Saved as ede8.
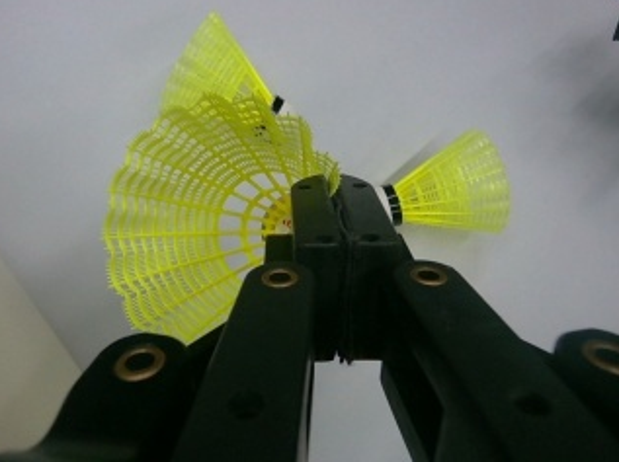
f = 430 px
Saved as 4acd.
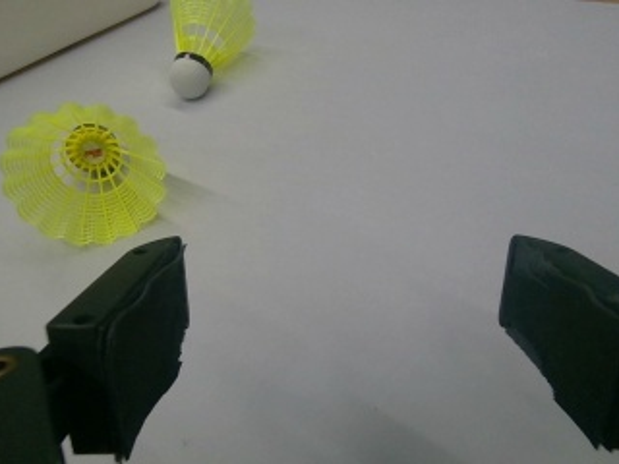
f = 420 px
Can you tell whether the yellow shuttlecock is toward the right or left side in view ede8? Right
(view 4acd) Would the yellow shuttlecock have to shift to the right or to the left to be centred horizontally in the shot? Right
